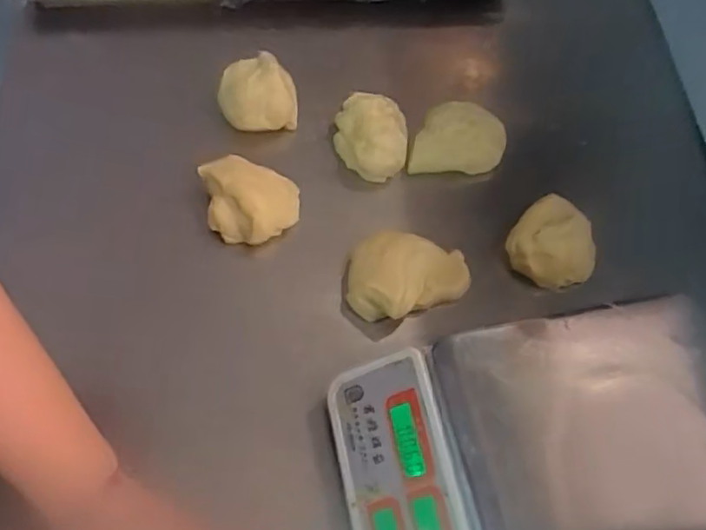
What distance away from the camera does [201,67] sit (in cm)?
89.0

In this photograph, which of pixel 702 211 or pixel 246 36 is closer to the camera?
pixel 246 36

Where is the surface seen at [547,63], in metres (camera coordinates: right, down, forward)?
(0.291, -0.301, 0.955)

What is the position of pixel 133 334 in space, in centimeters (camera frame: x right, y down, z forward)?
(-23.5, 7.5, 68.3)

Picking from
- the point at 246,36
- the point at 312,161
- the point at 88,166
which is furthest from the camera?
the point at 88,166

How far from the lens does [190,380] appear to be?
65.5 cm

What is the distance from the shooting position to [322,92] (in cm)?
91.7

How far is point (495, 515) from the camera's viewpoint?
1.529 feet

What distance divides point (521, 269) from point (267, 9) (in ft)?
1.614

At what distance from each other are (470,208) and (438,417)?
0.915 feet

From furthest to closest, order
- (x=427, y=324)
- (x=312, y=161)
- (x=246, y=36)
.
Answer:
(x=246, y=36), (x=312, y=161), (x=427, y=324)

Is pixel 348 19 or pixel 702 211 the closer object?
pixel 348 19

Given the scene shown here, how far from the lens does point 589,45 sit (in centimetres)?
93.0

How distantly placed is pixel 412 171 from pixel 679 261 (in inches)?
24.87

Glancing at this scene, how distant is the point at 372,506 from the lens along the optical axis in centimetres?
50.8

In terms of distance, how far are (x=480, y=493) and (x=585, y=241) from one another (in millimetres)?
281

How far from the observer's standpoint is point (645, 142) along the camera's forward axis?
3.381ft

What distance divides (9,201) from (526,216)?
0.829 meters

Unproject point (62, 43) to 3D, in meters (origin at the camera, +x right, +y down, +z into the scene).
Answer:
(-0.397, -0.302, 0.874)

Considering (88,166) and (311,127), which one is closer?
(311,127)

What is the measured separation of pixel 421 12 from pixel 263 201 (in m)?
0.411

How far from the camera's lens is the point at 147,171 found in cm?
103.1

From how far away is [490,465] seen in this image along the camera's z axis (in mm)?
479
